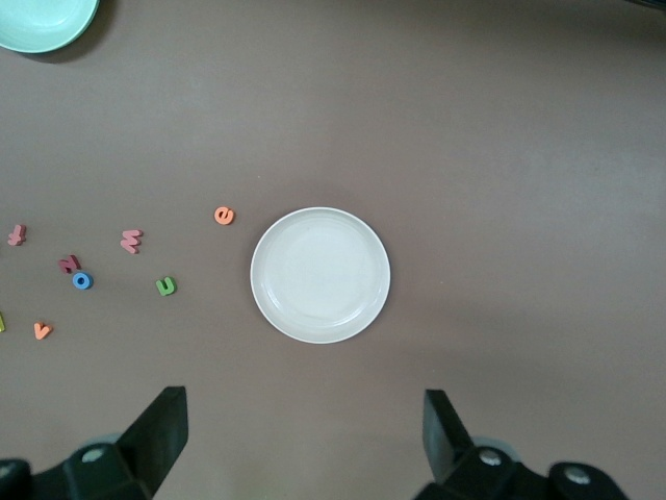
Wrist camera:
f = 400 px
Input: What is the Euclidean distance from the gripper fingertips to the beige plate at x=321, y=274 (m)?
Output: 0.429
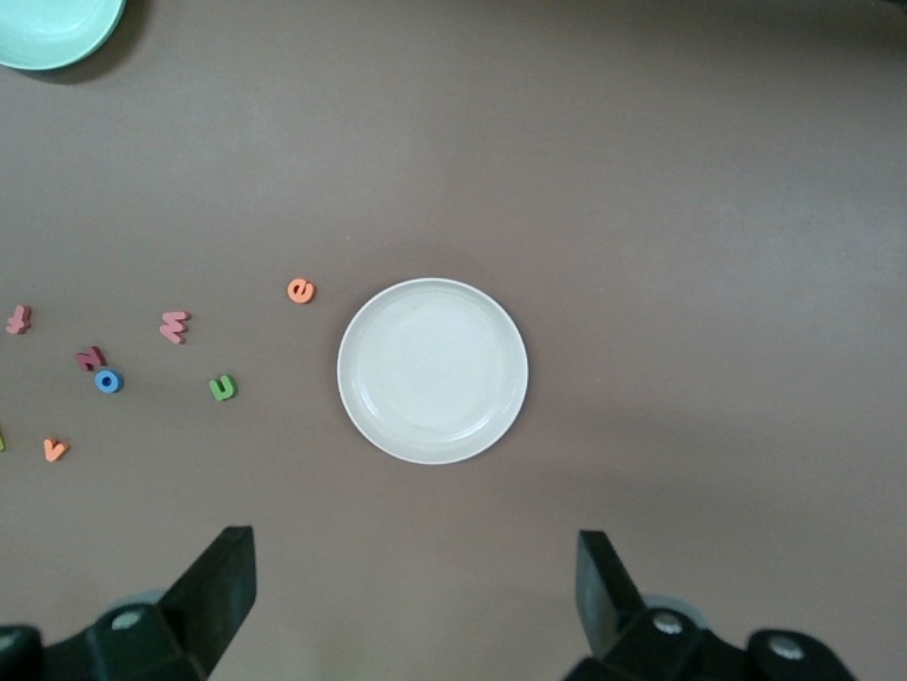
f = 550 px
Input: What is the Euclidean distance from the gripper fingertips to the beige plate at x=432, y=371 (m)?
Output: 0.429
